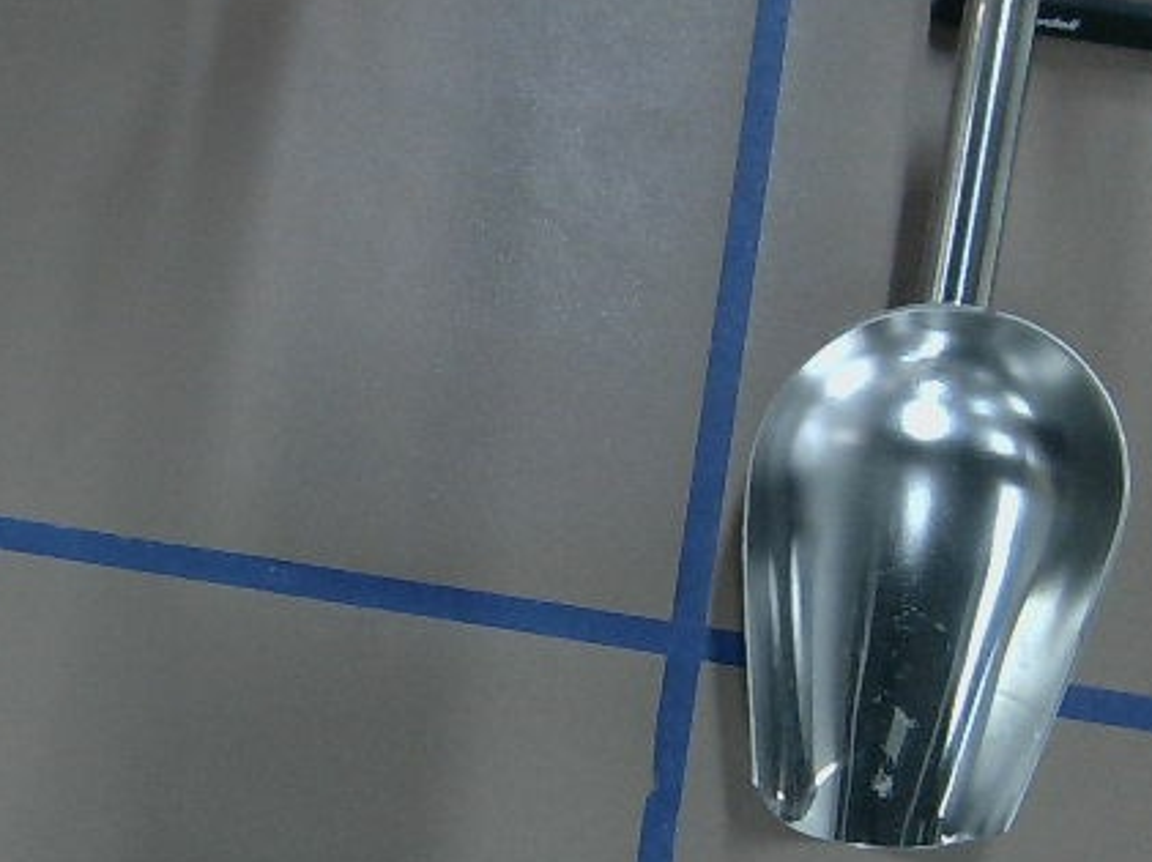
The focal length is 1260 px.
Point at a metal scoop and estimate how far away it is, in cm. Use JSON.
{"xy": [937, 491], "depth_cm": 32.9}
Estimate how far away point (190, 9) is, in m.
0.41
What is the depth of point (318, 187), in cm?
39.5
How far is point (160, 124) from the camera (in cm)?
40.0
